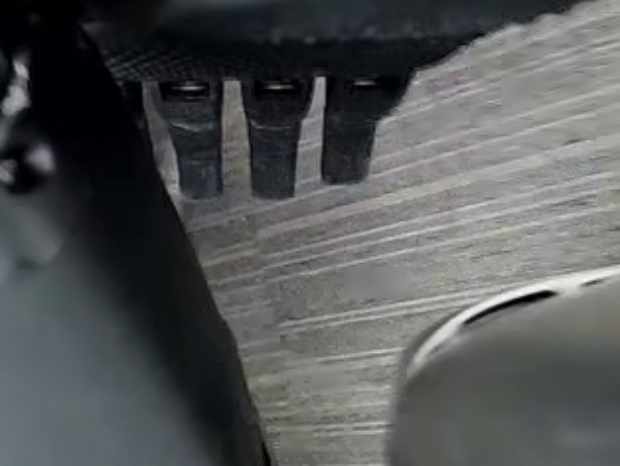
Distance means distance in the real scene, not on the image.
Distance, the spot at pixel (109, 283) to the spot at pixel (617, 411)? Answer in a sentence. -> The direct distance between the spot at pixel (109, 283) and the spot at pixel (617, 411) works out to 9.3 cm.
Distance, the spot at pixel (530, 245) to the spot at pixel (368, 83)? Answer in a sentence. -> The direct distance between the spot at pixel (530, 245) and the spot at pixel (368, 83) works out to 53.2 cm.
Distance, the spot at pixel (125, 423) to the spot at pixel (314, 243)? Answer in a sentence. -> The direct distance between the spot at pixel (125, 423) and the spot at pixel (314, 243) works out to 63.0 cm.
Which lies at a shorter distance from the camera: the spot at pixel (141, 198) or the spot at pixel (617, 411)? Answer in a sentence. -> Looking at the spot at pixel (141, 198) and the spot at pixel (617, 411), what sits nearer the lens is the spot at pixel (141, 198).
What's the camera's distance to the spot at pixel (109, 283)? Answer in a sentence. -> In camera coordinates, the spot at pixel (109, 283) has a depth of 5.9 cm.
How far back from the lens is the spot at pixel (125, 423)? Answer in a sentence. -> The distance from the camera to the spot at pixel (125, 423) comes out to 6.6 cm.
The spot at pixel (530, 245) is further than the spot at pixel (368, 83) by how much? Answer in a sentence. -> Taking the spot at pixel (368, 83) as the reference, the spot at pixel (530, 245) is farther away by 49.1 cm.
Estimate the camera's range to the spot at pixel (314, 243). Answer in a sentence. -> The range from the camera to the spot at pixel (314, 243) is 69.6 cm.
